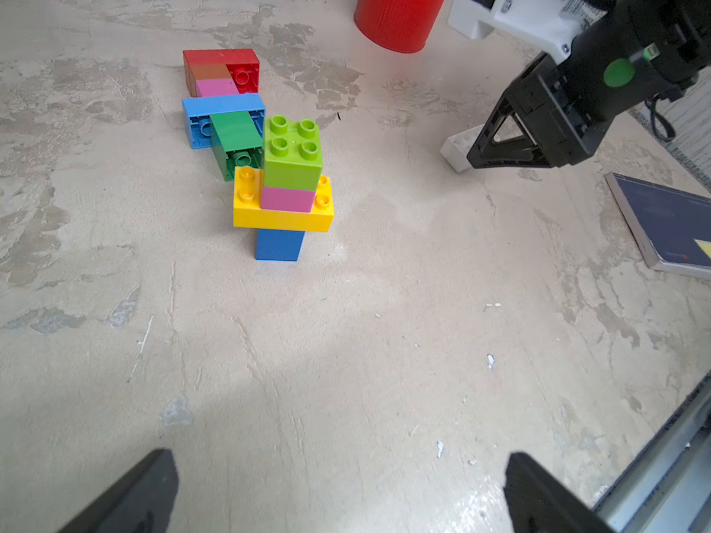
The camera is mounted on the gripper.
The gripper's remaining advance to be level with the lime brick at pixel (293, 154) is 13.0 cm.
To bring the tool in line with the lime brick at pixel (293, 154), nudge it left.
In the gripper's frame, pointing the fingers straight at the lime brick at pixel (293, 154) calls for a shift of 2.8 cm left and 5.7 cm up.
